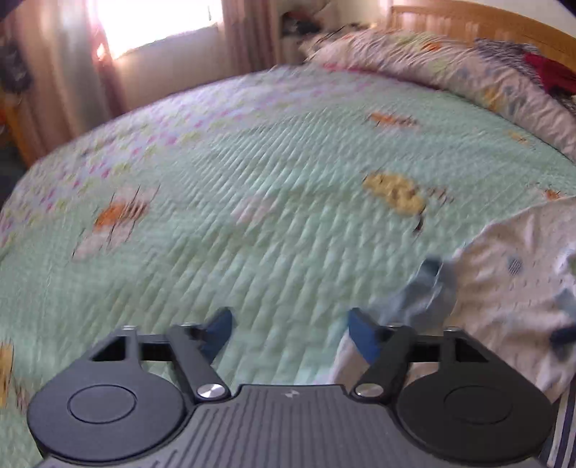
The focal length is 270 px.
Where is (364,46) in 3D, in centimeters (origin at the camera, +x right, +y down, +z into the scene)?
(34.9, -96.1, 97.9)

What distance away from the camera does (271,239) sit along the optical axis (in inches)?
11.33

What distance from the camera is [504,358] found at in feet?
0.524

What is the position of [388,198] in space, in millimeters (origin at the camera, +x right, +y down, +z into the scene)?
(124, -63, 324)

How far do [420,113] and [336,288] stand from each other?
24.07 inches

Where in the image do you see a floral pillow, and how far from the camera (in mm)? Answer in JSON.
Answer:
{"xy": [449, 72], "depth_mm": 682}

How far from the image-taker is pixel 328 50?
1150 mm

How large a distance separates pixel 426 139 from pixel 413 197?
23.6 centimetres

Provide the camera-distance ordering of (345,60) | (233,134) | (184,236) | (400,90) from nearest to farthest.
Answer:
(184,236) < (233,134) < (400,90) < (345,60)

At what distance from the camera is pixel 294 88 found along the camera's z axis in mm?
835

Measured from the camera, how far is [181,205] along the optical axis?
13.77 inches

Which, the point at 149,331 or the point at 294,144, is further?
the point at 294,144

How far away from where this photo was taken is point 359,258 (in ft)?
0.850

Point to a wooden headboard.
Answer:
(485, 25)

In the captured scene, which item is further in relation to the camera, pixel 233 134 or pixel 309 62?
pixel 309 62

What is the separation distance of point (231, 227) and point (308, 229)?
8.9 centimetres

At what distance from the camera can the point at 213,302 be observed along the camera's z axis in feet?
0.771

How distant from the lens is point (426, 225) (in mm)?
285

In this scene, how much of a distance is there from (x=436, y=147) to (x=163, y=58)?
1.960m
